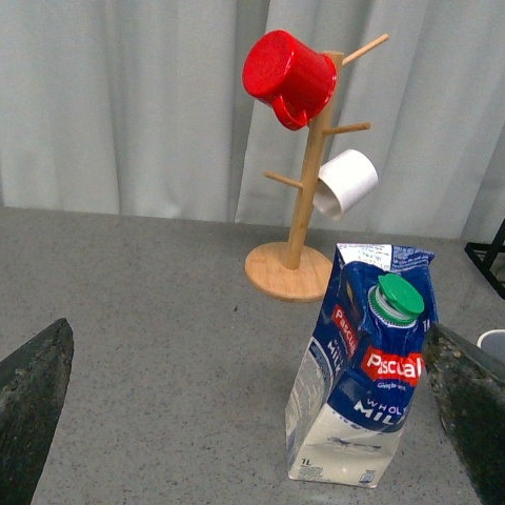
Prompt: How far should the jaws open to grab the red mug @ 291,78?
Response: 93 millimeters.

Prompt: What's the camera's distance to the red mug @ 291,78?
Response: 396 millimeters.

